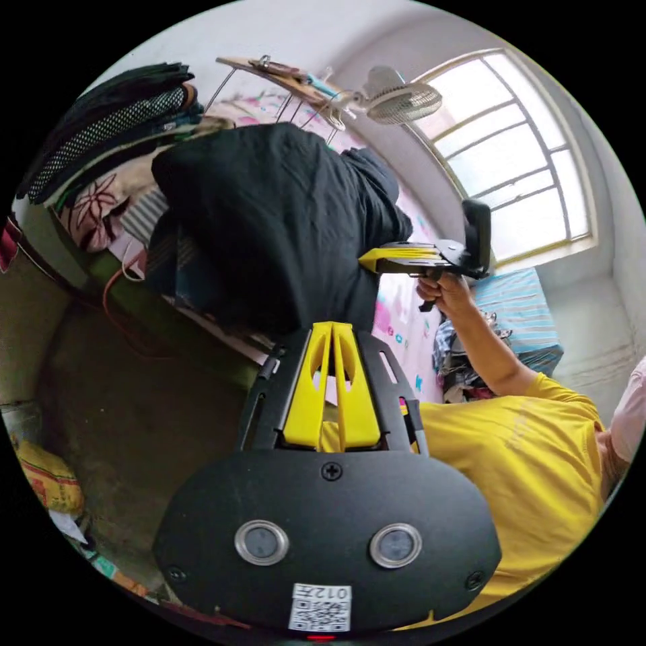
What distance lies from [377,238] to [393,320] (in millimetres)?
824

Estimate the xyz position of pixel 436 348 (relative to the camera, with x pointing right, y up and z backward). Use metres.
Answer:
(0.895, -0.157, -1.381)

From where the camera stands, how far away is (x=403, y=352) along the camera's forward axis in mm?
1093

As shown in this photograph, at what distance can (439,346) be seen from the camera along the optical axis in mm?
1376

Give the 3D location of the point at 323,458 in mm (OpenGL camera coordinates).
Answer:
(-1, -40, -50)

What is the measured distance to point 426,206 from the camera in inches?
89.38

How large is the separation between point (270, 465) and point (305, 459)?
0.01 m

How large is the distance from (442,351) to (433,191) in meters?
2.34

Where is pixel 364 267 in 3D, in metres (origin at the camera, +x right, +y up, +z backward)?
(0.060, 0.097, -0.286)

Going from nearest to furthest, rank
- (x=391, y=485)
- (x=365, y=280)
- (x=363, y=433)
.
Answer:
(x=391, y=485) < (x=363, y=433) < (x=365, y=280)

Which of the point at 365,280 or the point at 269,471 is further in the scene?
the point at 365,280

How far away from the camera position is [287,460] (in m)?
0.05

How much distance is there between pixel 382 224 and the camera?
0.34 metres

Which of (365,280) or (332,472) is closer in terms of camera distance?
(332,472)

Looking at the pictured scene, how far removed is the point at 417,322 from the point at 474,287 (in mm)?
2661

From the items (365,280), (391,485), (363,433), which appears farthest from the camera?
(365,280)

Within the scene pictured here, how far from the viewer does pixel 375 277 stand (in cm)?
30.4

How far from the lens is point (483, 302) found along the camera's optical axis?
2424 millimetres

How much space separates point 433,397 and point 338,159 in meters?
1.54

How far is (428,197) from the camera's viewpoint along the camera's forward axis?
2139 millimetres

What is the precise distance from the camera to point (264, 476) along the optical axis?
0.146 feet

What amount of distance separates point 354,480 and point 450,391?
175.4cm

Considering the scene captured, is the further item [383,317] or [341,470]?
[383,317]
